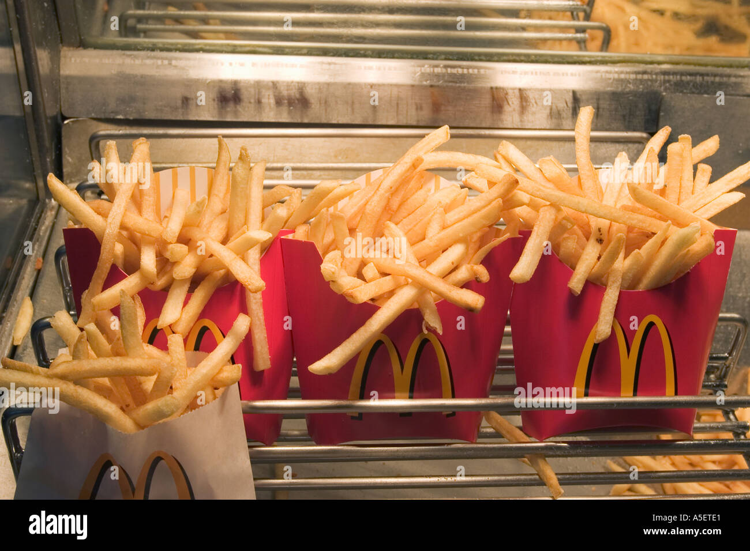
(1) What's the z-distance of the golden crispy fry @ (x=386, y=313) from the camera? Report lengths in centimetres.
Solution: I'd estimate 43.7 cm.
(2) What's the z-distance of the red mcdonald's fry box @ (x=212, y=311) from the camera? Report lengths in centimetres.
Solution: I'd estimate 46.5 cm.
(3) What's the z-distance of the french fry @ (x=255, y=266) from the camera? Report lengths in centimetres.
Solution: I'd estimate 46.1 cm.
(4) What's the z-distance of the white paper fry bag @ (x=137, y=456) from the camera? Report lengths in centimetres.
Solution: I'd estimate 41.6 cm.
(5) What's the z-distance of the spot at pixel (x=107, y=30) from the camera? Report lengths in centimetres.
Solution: I'd estimate 66.9 cm.
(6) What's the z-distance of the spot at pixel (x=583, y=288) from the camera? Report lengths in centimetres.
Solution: I'd estimate 47.5 cm.
